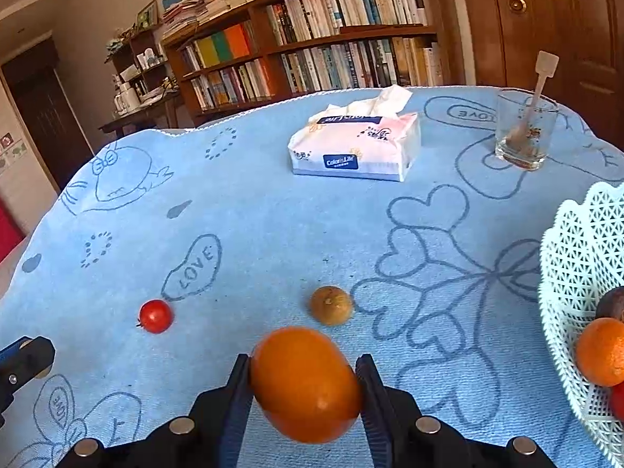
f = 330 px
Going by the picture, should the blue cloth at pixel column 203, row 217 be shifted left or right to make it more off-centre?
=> Left
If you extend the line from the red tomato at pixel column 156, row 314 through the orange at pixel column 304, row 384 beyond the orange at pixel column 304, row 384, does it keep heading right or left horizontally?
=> Right
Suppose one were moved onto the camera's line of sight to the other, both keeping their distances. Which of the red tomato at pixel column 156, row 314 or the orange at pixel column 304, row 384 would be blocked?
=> The red tomato
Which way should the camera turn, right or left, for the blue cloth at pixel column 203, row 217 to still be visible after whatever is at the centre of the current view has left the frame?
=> Left
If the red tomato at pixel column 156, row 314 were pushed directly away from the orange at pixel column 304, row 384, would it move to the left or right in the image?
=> Left
